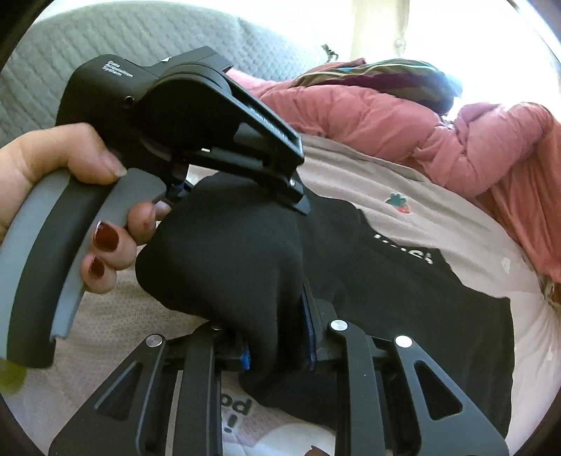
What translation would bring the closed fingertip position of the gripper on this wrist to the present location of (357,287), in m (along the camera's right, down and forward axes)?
(0.074, 0.018, 0.063)

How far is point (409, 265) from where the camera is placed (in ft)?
0.740

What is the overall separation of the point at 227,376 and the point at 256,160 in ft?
0.448

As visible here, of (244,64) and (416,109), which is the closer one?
(416,109)

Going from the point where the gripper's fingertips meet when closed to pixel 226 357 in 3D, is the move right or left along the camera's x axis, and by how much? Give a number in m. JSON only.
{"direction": "left", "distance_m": 0.020}

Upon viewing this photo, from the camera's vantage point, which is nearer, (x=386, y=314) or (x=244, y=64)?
(x=386, y=314)

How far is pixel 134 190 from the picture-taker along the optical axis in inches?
3.06

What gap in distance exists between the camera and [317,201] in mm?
280

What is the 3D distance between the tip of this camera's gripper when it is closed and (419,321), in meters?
0.148

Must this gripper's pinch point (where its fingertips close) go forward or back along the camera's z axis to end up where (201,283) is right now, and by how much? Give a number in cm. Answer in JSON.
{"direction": "back", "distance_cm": 4.9}

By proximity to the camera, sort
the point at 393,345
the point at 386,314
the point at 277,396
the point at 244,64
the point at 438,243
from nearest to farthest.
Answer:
the point at 393,345
the point at 277,396
the point at 386,314
the point at 438,243
the point at 244,64

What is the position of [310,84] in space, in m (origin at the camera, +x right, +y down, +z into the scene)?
(0.090, -0.414, 0.505)

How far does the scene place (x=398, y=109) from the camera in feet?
1.270

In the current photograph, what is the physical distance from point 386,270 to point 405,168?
0.302 meters

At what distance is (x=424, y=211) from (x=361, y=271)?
243 millimetres

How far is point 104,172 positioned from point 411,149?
0.530m

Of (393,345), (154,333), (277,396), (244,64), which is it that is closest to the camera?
(393,345)

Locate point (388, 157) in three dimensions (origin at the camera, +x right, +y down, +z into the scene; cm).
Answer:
(25.3, -16.8, 43.0)

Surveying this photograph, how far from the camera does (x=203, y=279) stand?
80 mm

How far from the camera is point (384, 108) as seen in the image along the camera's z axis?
39.9cm

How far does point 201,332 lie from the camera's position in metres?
0.075

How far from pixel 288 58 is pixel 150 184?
4.348ft

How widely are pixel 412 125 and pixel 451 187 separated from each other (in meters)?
0.164

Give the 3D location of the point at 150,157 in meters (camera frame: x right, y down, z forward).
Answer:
(-0.055, -0.032, 0.077)

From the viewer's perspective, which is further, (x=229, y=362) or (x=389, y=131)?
(x=389, y=131)

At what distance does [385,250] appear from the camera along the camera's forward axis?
0.241 m

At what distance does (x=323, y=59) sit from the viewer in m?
1.254
